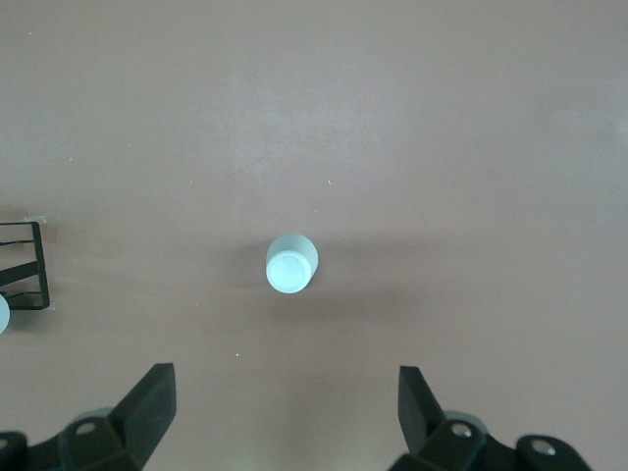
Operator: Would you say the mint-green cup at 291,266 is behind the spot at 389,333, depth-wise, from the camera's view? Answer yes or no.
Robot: No
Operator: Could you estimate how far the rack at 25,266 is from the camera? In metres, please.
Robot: I'd say 0.526 m.
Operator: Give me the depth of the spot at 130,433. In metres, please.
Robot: It's 0.114 m away.
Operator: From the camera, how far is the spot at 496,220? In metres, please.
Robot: 0.556 m or so.
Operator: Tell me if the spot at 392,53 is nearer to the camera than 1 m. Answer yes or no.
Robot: Yes
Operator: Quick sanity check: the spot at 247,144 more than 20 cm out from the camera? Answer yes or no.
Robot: Yes
